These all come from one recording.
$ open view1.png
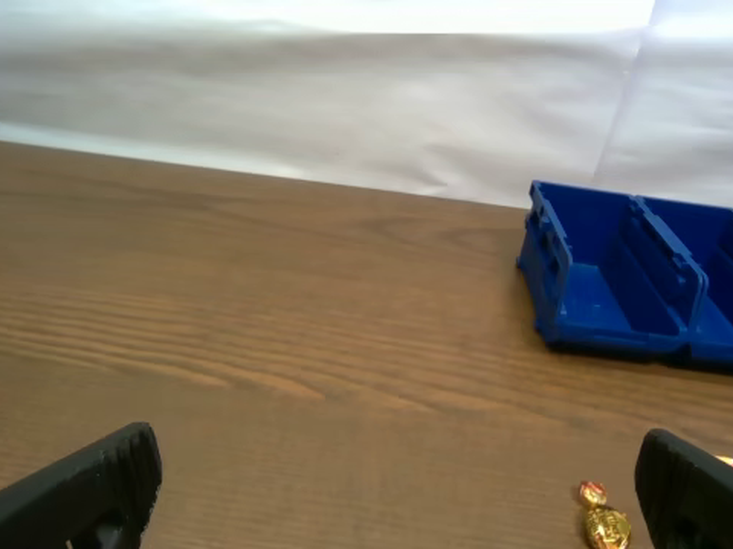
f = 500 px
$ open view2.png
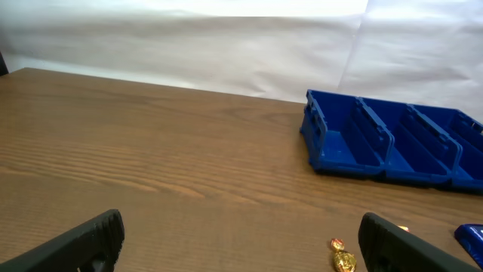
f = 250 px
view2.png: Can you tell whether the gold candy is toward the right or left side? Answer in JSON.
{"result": "right"}
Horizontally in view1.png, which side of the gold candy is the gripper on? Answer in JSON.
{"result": "left"}
